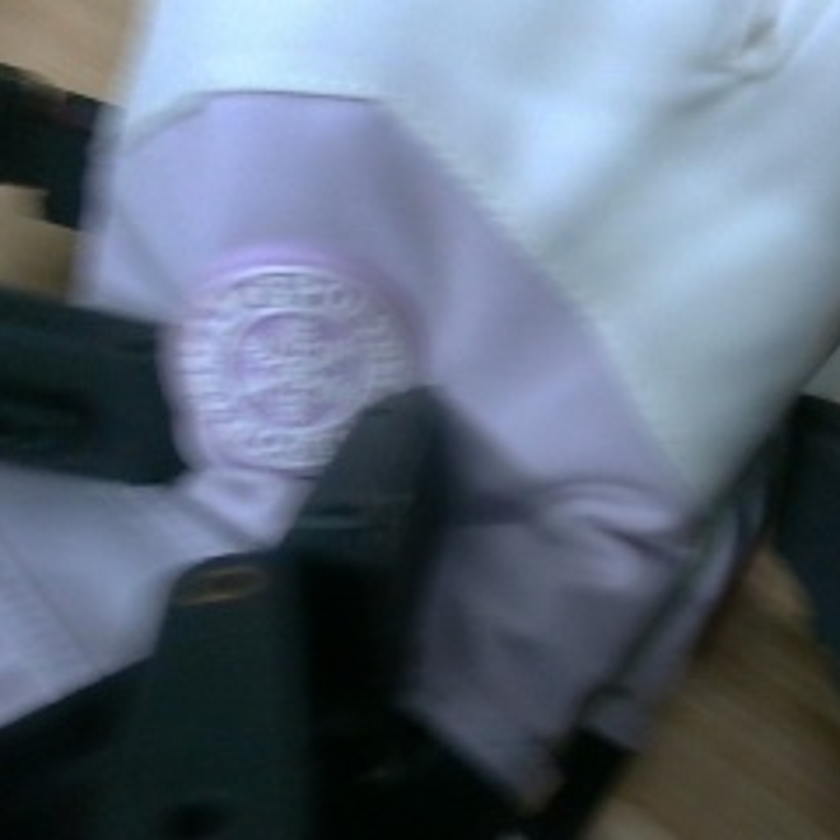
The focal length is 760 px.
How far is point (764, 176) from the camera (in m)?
0.084
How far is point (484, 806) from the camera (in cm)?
7.8
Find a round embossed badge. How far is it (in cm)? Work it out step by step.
Pixel: (292, 341)
Edges: (176, 369), (411, 369)
Apparent span = 411 − 176 = 235 px
Actual span ≈ 2.6 cm
Depth = focal length × actual span ÷ apparent span = 760 × 2.6 ÷ 235 = 8.4 cm
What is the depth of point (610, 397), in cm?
8.5
